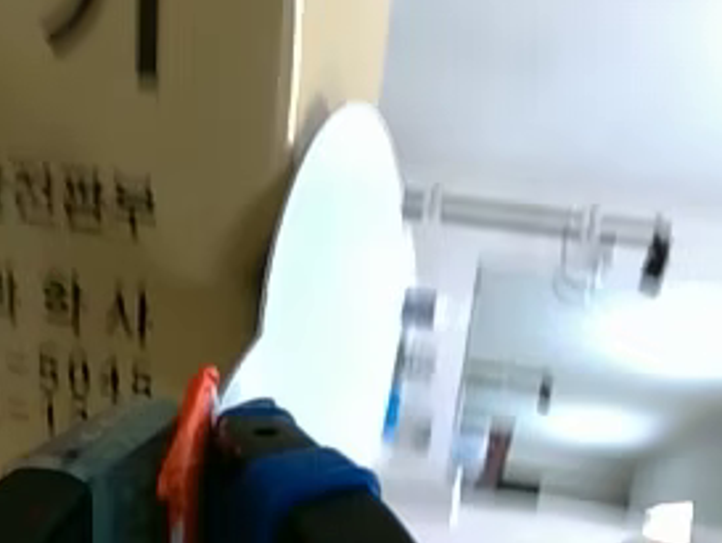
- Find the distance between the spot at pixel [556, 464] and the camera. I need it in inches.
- ~105.4 inches
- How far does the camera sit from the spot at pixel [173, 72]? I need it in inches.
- ~5.4 inches
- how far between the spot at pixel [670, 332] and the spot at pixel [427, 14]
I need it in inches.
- ~43.8 inches
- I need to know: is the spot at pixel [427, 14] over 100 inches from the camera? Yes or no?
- no
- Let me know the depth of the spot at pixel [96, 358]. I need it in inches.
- ~6.0 inches
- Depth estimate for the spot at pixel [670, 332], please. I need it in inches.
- ~104.3 inches
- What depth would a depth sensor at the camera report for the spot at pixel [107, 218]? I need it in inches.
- ~5.7 inches
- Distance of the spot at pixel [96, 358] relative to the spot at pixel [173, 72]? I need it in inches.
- ~1.7 inches
